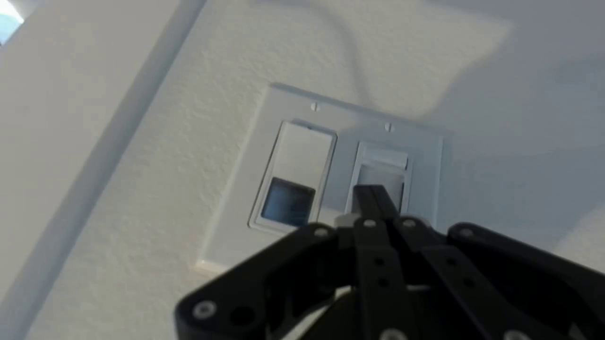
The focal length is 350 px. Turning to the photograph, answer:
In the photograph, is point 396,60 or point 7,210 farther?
point 396,60

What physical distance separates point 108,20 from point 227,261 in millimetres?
170

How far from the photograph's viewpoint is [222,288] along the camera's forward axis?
0.303ft

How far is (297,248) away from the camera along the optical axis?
0.362 feet

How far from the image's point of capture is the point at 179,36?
0.224m

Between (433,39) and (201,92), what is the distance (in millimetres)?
173

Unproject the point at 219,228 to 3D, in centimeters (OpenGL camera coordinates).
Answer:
(-4.3, -2.9, -17.3)

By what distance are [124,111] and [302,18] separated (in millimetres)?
136

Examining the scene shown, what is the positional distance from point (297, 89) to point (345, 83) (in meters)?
0.033

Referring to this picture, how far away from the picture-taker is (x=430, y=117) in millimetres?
227

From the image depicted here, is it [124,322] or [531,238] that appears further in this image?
[531,238]

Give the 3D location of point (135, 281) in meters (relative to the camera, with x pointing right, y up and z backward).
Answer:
(-0.079, -0.051, -0.161)

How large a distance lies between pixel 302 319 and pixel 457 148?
0.510 ft

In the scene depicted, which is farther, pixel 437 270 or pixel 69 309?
pixel 69 309

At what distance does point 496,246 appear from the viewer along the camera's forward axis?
4.38 inches

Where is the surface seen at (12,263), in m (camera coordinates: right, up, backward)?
(-0.129, -0.041, -0.154)

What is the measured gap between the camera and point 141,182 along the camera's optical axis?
18.1 centimetres

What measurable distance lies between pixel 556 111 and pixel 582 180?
0.053 metres

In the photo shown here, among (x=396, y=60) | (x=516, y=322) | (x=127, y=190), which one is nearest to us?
(x=516, y=322)

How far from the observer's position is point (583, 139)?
23.6 cm

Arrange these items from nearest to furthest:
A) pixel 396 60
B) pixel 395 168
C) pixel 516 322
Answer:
pixel 516 322 → pixel 395 168 → pixel 396 60

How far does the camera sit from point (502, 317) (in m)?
0.074

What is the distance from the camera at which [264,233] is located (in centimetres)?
17.4
